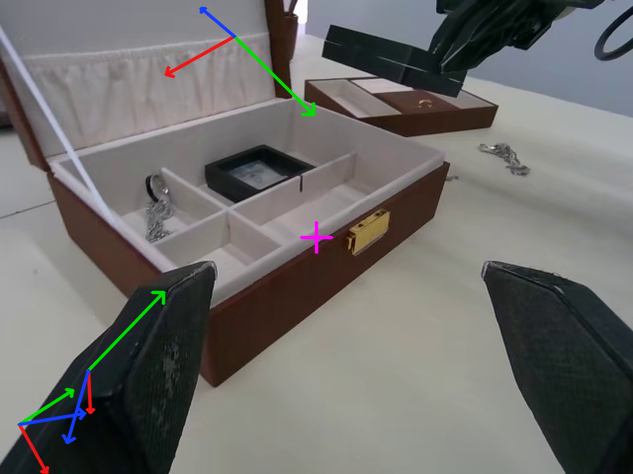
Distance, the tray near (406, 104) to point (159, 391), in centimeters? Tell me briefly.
Roughly 49.0 centimeters.
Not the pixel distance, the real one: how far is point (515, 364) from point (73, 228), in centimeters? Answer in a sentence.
I get 26.5 centimeters.
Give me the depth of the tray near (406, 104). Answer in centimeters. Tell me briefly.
Somewhere near 49.4 centimeters.
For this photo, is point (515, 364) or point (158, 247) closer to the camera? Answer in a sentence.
I'd say point (515, 364).
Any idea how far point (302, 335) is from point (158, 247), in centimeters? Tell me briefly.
Close to 9.8 centimeters.
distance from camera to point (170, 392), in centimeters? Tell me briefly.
7.0 centimeters or so.
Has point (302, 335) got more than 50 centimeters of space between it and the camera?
no
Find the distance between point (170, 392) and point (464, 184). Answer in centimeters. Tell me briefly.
Straight line: 37.4 centimeters.
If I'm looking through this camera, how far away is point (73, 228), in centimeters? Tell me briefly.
25.3 centimeters from the camera.
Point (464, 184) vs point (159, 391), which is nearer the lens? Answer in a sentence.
It looks like point (159, 391) is nearer.
